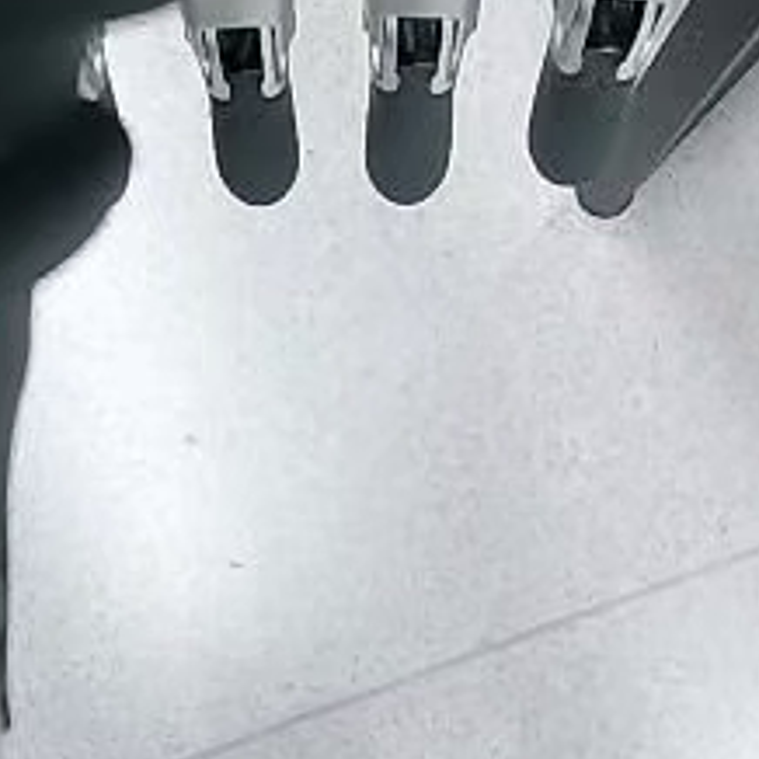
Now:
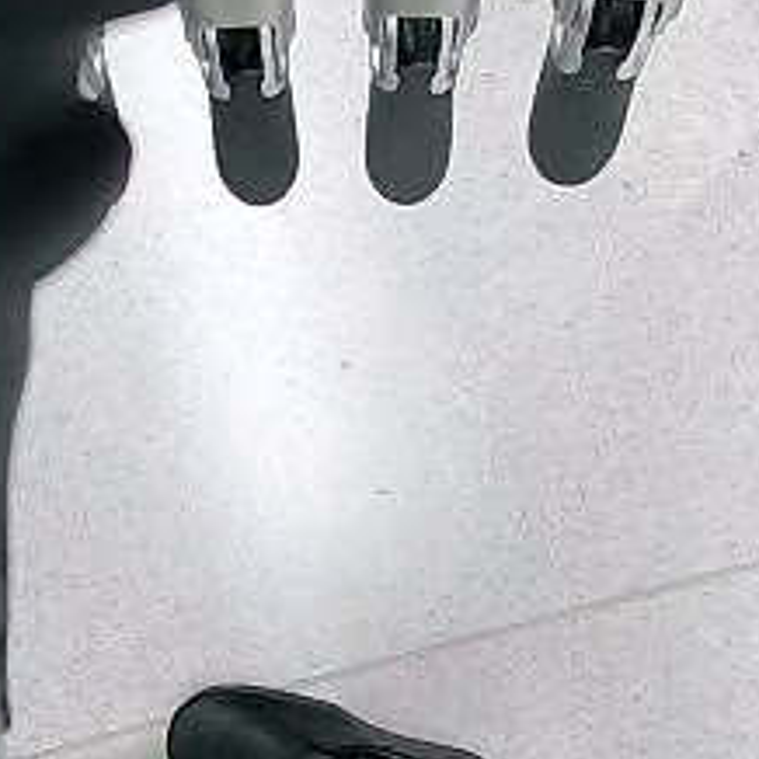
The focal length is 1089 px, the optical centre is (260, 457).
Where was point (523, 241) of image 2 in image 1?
[357, 311]
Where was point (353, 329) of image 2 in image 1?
[195, 404]
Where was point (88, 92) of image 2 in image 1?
on the gripper
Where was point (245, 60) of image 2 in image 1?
on the gripper
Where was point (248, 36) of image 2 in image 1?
on the gripper
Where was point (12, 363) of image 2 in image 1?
on the gripper
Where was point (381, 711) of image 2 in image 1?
out of view
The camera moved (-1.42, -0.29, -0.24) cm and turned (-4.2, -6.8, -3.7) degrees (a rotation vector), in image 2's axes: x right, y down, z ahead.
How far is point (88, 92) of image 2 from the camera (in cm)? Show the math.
Same point in image 1: it moves with the camera, so can't triangulate
Depth ≈ 6.5 cm
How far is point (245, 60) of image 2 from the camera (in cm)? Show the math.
Same point in image 1: it moves with the camera, so can't triangulate
Depth ≈ 16.1 cm
